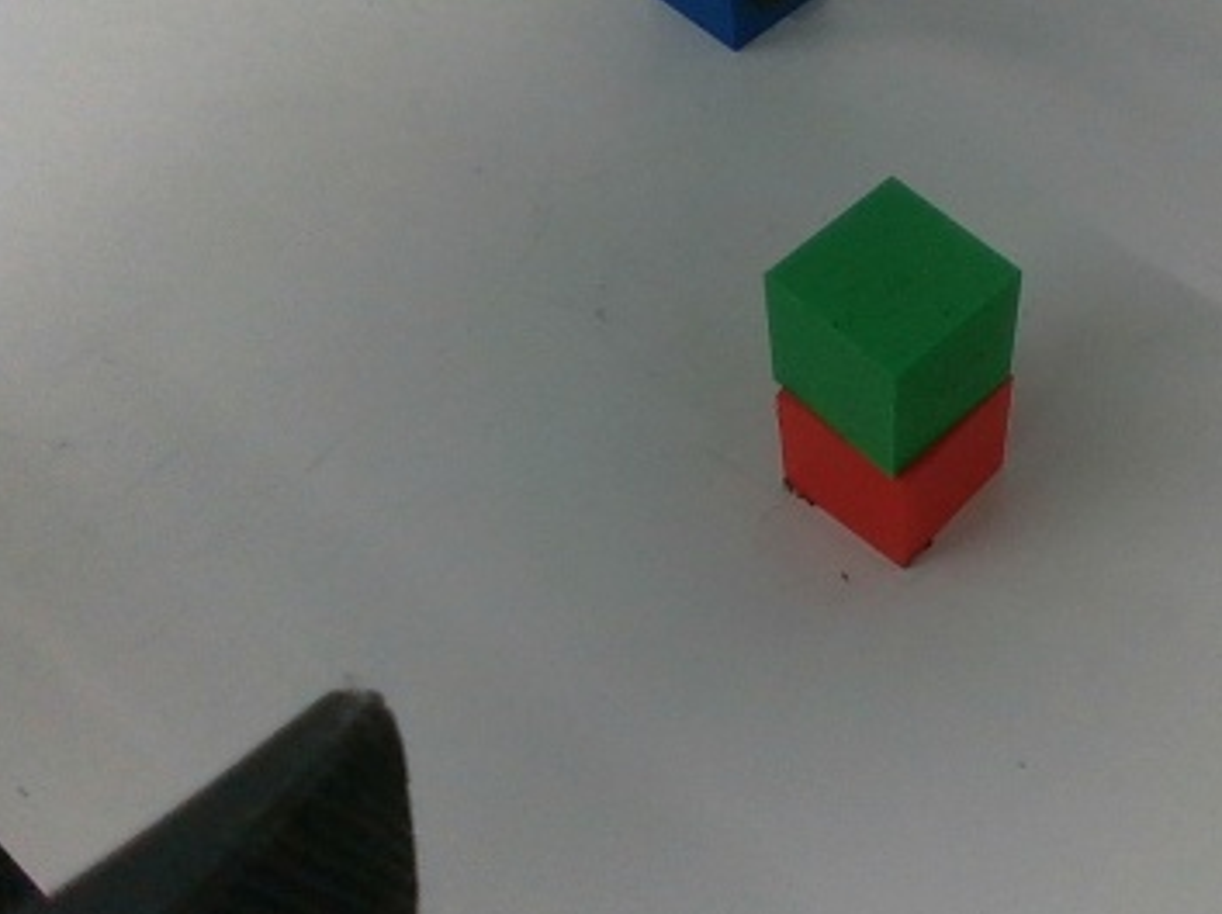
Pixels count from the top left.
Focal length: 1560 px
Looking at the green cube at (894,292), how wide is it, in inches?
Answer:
2.5
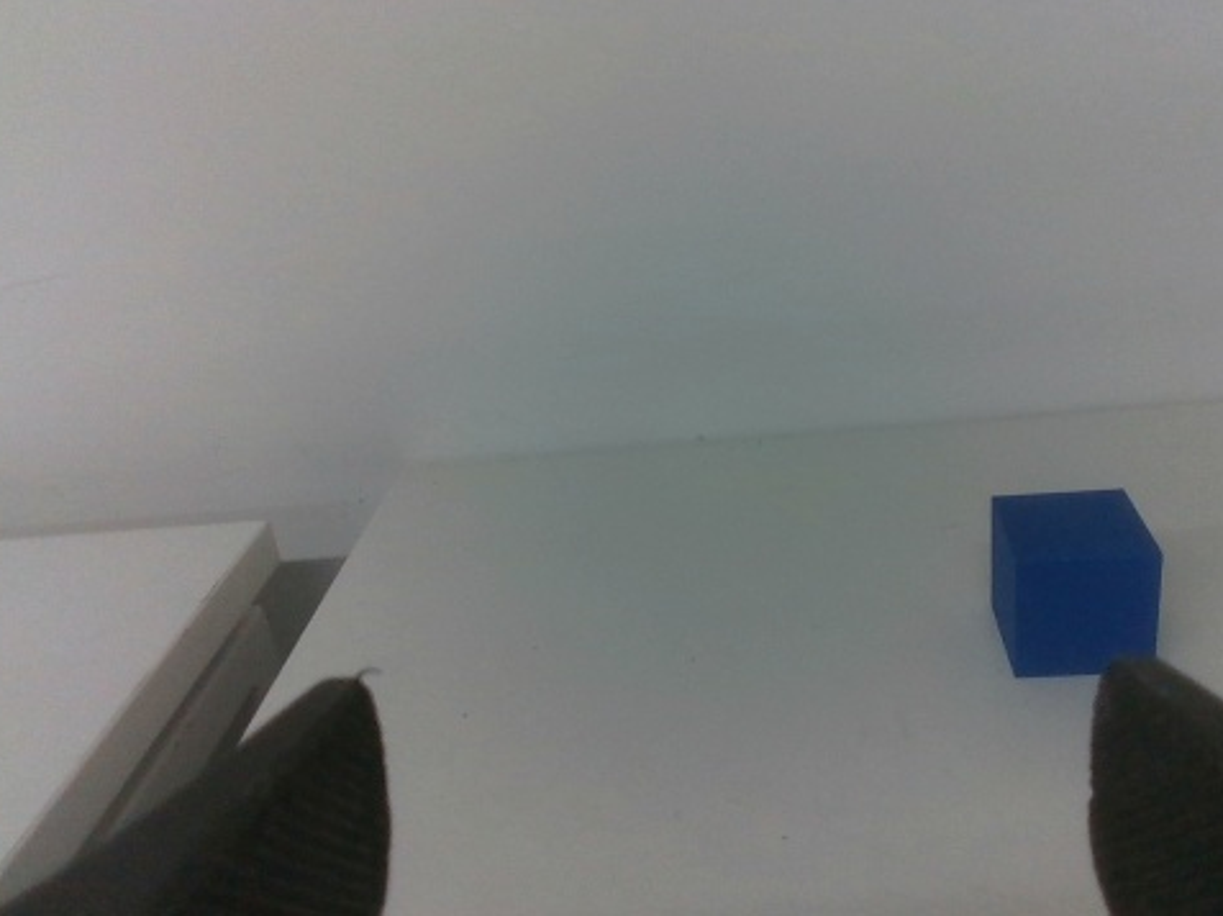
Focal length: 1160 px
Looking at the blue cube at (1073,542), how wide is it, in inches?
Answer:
2.2
